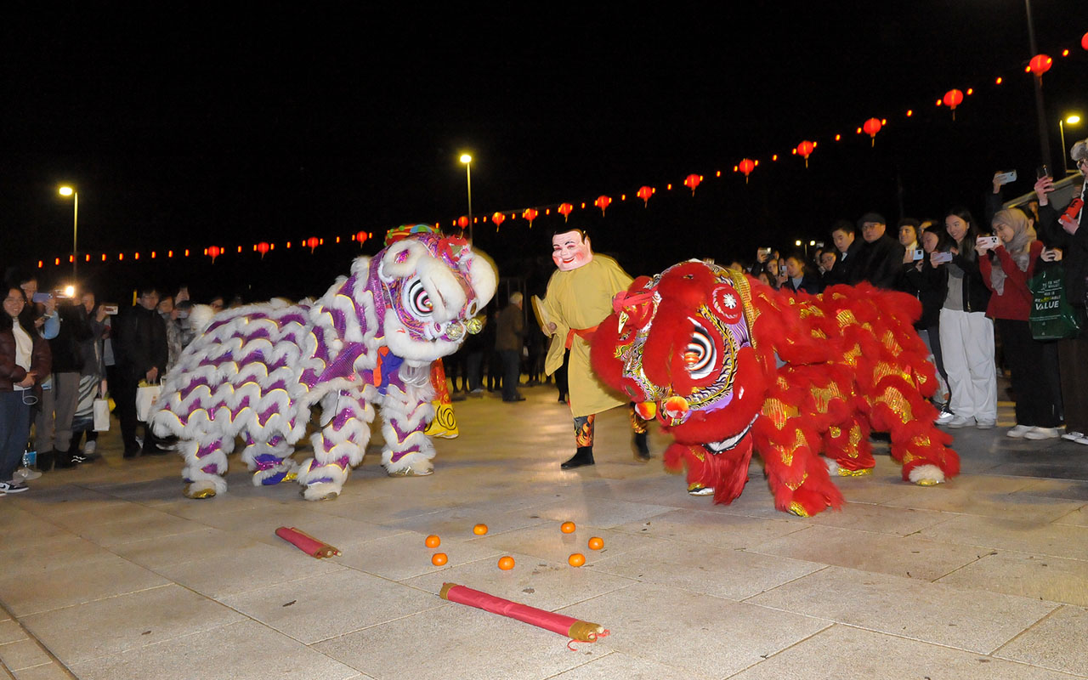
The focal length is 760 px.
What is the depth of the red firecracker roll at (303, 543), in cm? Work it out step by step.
Endpoints: (277, 528), (335, 556)
Real size: about 31.7 cm
Size in pixels = sqrt((335 - 277)^2 + (556 - 528)^2) = 64 px
Distance from the camera = focal length * real size / size in pixels = 760 * 31.7 / 64 = 376.4 cm
